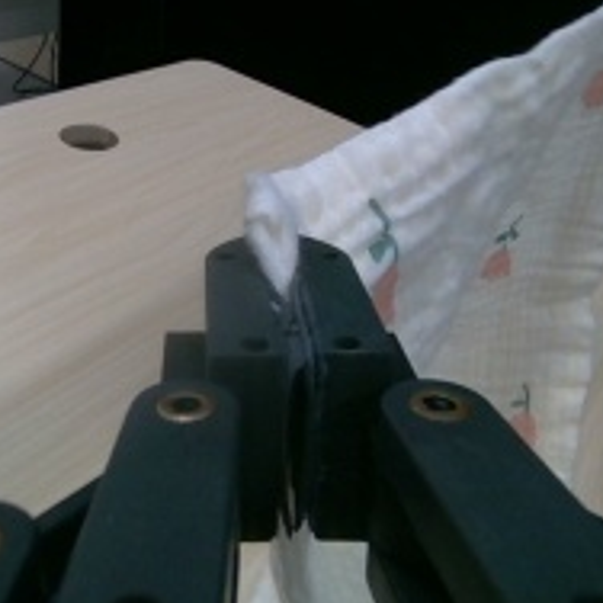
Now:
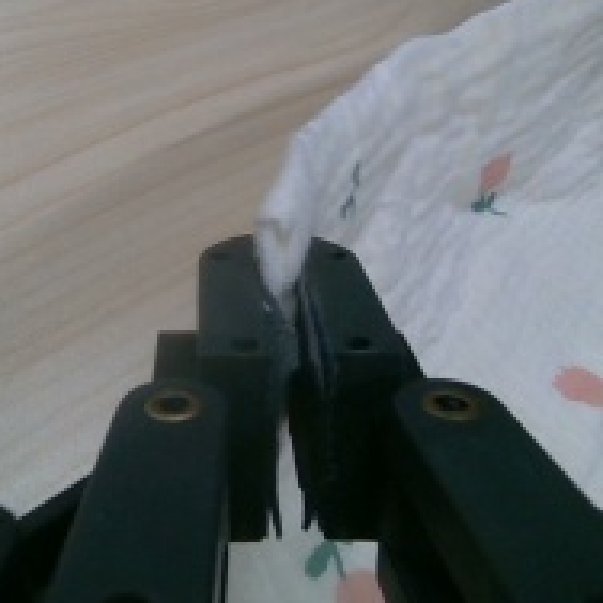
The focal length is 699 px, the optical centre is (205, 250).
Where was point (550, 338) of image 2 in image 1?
hidden
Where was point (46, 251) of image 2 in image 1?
out of view
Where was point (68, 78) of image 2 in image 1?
out of view
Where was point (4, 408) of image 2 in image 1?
out of view
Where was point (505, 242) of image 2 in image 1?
hidden
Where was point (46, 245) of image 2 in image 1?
out of view
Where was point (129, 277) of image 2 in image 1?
out of view
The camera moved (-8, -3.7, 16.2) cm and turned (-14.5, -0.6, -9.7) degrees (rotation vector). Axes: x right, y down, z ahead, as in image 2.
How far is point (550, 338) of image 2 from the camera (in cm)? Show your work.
In image 1: hidden, so can't triangulate
Depth by eye ≈ 20.5 cm
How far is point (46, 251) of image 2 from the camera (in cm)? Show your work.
In image 1: out of view, so can't triangulate
Depth by eye ≈ 17.7 cm
